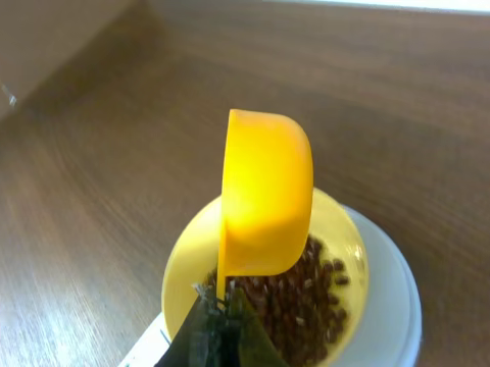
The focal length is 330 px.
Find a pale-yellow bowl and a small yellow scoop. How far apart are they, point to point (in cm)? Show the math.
Pale-yellow bowl: pixel (194, 254), depth ≈ 22.2 cm
Small yellow scoop: pixel (266, 193), depth ≈ 10.1 cm
Offset across the image ≈ 5.6 cm
Depth offset = 22.2 − 10.1 = 12.1 cm
Total distance = √(offset across the image² + depth offset²) = √(5.6² + 12.1²) = 13.3 cm
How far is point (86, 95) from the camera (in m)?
0.63
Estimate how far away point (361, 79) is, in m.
0.35
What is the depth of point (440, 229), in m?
0.23
